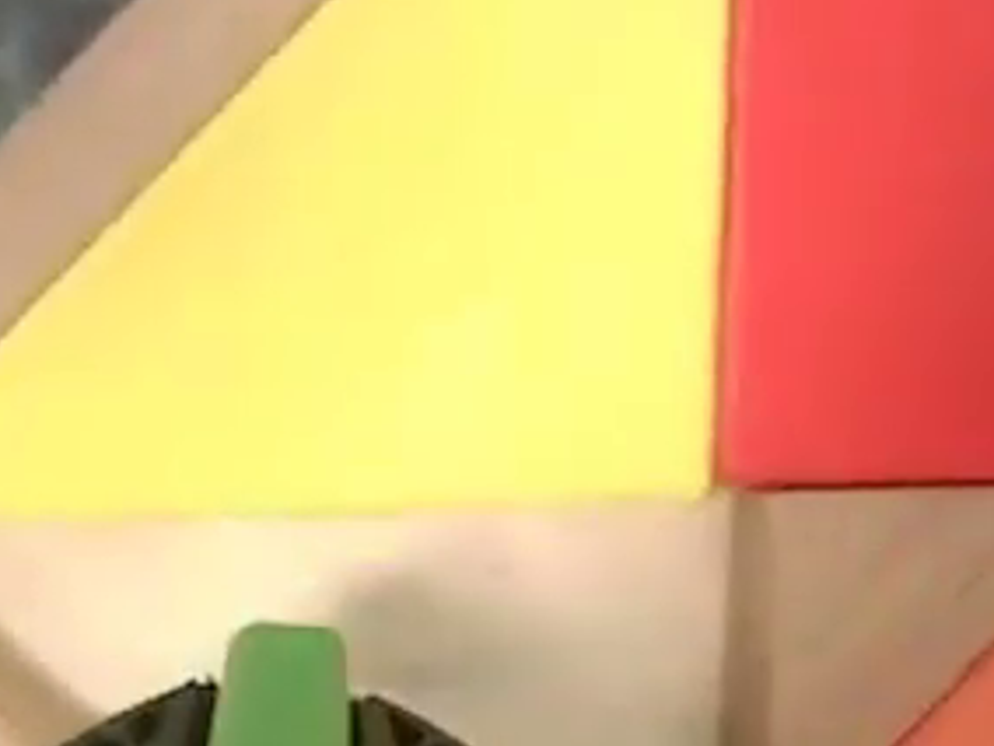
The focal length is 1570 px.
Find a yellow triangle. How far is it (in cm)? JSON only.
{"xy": [411, 285], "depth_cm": 12.1}
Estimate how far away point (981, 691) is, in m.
0.13
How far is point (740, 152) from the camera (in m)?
0.12
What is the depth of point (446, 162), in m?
0.12
